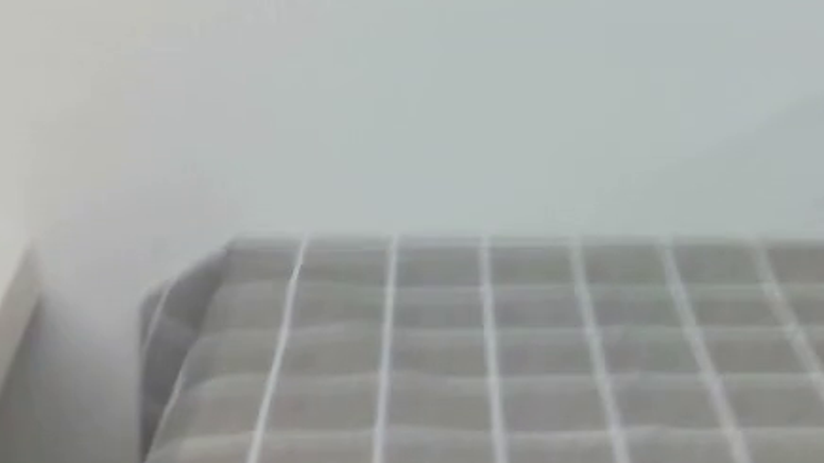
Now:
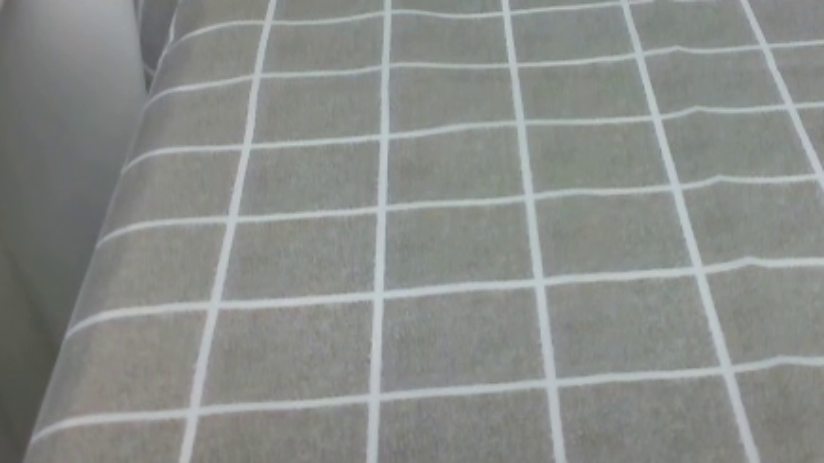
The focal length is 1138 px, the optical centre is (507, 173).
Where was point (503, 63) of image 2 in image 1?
[490, 432]
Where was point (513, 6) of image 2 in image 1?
[501, 374]
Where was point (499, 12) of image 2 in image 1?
[489, 379]
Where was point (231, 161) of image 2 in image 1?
out of view
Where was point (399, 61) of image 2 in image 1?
[393, 424]
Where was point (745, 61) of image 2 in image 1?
[714, 446]
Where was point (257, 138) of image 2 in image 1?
out of view
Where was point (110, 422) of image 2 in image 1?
out of view
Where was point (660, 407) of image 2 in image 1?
out of view
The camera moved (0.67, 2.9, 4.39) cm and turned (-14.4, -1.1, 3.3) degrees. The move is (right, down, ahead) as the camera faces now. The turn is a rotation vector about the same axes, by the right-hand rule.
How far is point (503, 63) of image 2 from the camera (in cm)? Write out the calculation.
Same point in image 1: (490, 432)
Lens distortion: small
Corrected for the turn = (490, 432) rotated by (14.4, 1.1, -3.3) degrees = (519, 142)
Shift in y = 142 - 63 = 79 px
Pixels from centre = 142 - 173 = -31 px
Depth = (focal length * move down - pixels from centre * move ahead) / shift = (1138 * 2.9 - (-31) * 4.39) / 79 = (3300.2 - (-136.09)) / 79 = 3436.29 / 79 = 43.5 cm
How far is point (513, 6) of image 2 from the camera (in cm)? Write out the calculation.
Same point in image 1: (501, 374)
Lens distortion: small
Corrected for the turn = (501, 374) rotated by (14.4, 1.1, -3.3) degrees = (526, 85)
Shift in y = 85 - 6 = 79 px
Pixels from centre = 85 - 173 = -88 px
Depth = (focal length * move down - pixels from centre * move ahead) / shift = (1138 * 2.9 - (-88) * 4.39) / 79 = (3300.2 - (-386.32)) / 79 = 3686.52 / 79 = 46.7 cm
